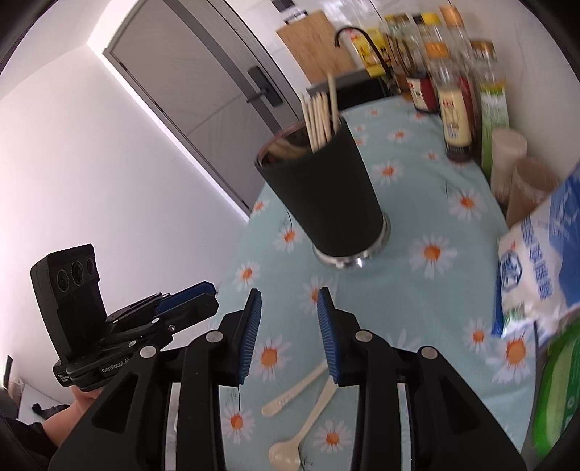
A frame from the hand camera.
farther from viewpoint the point at (x=122, y=329) vs the point at (x=352, y=94) = the point at (x=352, y=94)
farther from viewpoint the point at (x=255, y=186) vs the point at (x=147, y=266) = the point at (x=255, y=186)
farther from viewpoint the point at (x=186, y=105) vs the point at (x=337, y=78) = the point at (x=186, y=105)
